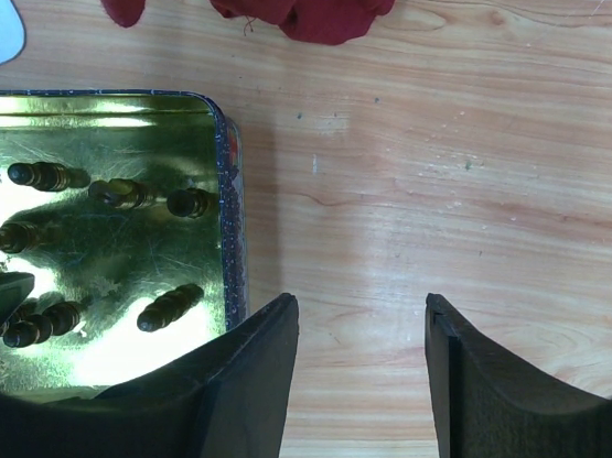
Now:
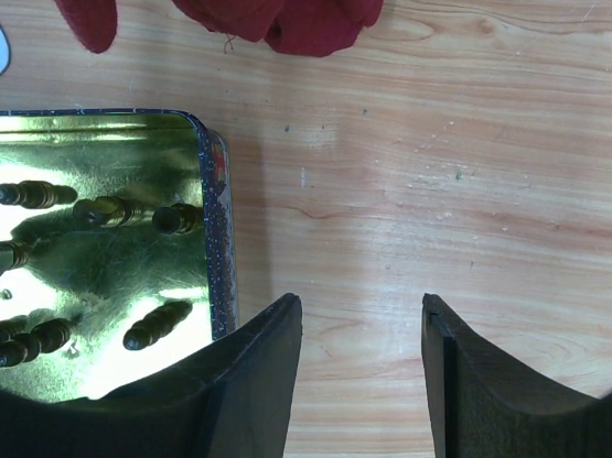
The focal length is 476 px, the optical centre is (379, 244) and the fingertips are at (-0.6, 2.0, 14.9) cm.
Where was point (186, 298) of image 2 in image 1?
[198, 282]
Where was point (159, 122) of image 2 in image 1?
[174, 106]
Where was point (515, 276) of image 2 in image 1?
[523, 266]
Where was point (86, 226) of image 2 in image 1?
[99, 208]
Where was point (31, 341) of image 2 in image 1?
[43, 323]
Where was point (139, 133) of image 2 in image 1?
[153, 117]
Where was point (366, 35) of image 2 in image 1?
[379, 25]
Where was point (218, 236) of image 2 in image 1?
[233, 219]
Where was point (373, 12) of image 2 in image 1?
[387, 1]
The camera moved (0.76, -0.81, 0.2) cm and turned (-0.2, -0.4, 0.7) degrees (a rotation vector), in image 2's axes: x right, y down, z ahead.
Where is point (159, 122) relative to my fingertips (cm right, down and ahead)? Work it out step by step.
Same point in image 1: (174, 106)
Lens distortion: small
Without the rotation = (174, 106) rotated by (0.2, 0.4, -0.7) degrees = (176, 107)
Parallax in x = 176 − 159 = 17 px
Pixels from centre = 176 − 379 = -203 px
Depth = (focal length × move right − pixels from centre × move ahead) ÷ parallax = (476 × 0.76 − (-203) × 0.2) ÷ 17 = (361.76 − (-40.6)) ÷ 17 = 402.36 ÷ 17 = 23.7 cm
Right of the camera ≈ -11.1 cm
Down from the camera ≈ -6.2 cm
From the fingertips = (right, down, depth) − fingertips = (-11.1, -6.2, 23.7) − (-0.6, 2.0, 14.9) = (-10.5, -8.2, 8.8) cm
Would the fingertips close on that exact spot? no
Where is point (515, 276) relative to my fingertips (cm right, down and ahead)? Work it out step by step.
Same point in image 1: (523, 266)
Lens distortion: small
Without the rotation = (523, 266) rotated by (0.2, 0.4, -0.7) degrees = (527, 263)
Parallax in y = 263 − 276 = -13 px
Pixels from centre = 263 − 244 = 19 px
Depth = (focal length × move down − pixels from centre × move ahead) ÷ parallax = (476 × (-0.81) − 19 × 0.2) ÷ (-13) = (-385.56 − 3.8) ÷ (-13) = -389.36 ÷ (-13) = 30.0 cm
Right of the camera = (x − centre x) × depth ÷ focal length = (515 − 379) × 30.0 ÷ 476 = 8.6 cm
Down from the camera = (y − centre y) × depth ÷ focal length = (276 − 244) × 30.0 ÷ 476 = 2.0 cm
From the fingertips = (right, down, depth) − fingertips = (8.6, 2.0, 30.0) − (-0.6, 2.0, 14.9) = (9.2, 0.0, 15.1) cm
Would the fingertips close on that exact spot? no
